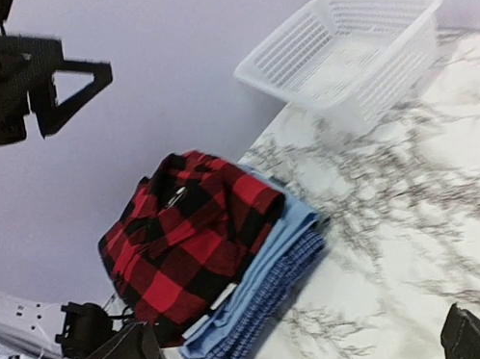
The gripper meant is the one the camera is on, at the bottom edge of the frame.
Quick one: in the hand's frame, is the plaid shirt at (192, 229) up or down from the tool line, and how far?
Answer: down: 12.6 cm
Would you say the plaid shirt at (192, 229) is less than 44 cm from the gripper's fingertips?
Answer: yes
